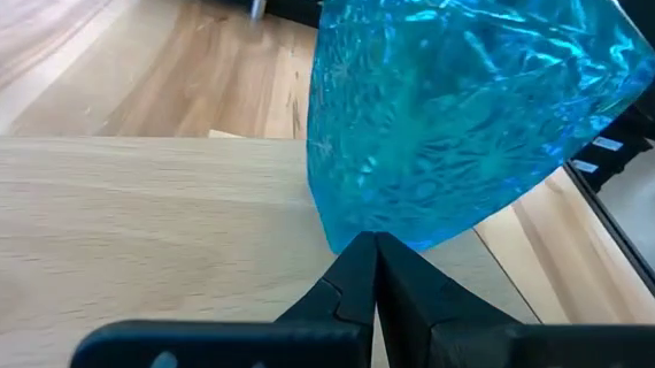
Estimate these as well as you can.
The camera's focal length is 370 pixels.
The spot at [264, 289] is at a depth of 12 centimetres.
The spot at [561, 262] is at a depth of 25 centimetres.
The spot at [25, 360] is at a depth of 9 centimetres.
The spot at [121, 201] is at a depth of 12 centimetres.
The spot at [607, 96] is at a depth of 9 centimetres.
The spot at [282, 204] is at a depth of 14 centimetres.
